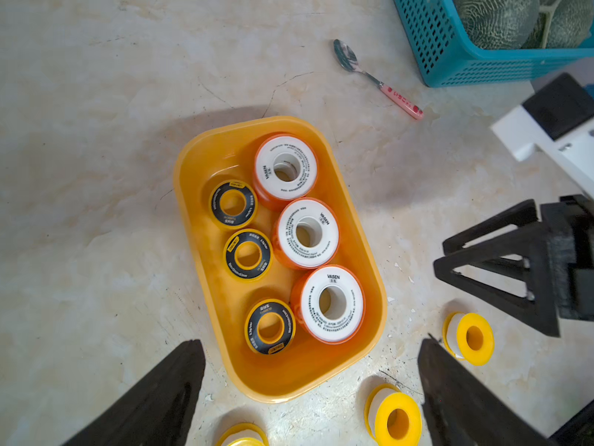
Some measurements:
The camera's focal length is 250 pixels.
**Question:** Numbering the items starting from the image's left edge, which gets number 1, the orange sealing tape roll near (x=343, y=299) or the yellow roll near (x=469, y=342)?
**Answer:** the orange sealing tape roll

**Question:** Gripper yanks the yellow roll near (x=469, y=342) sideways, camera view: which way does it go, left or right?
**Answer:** left

